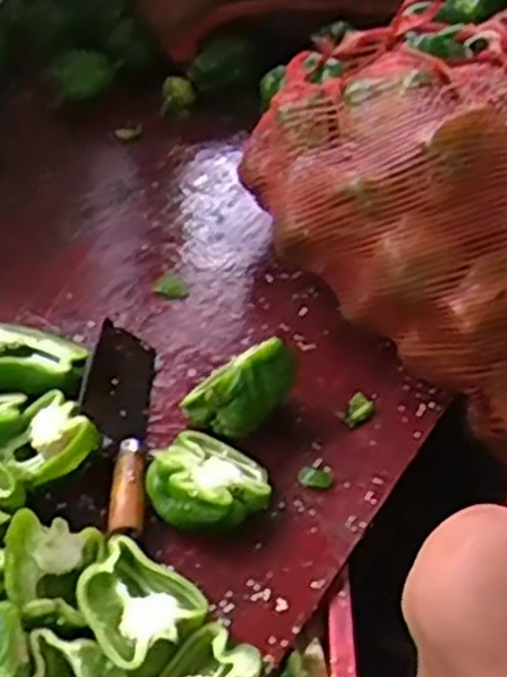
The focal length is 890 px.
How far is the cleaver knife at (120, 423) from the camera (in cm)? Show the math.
Opposite edges: (120, 327), (107, 531)
True span parallel to the image plane ≈ 17.5 cm
Span in pixels = √((120 − 107)² + (531 − 327)²) = 204 px
Depth = focal length × true span ÷ span in pixels = 890 × 17.5 ÷ 204 = 76.3 cm
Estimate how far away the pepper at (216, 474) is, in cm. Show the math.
Opposite edges: (145, 485), (271, 486)
True span parallel to the image plane ≈ 10.2 cm
Span in pixels = √((271 − 145)² + (486 − 485)²) = 126 px
Depth = focal length × true span ÷ span in pixels = 890 × 10.2 ÷ 126 = 72.0 cm
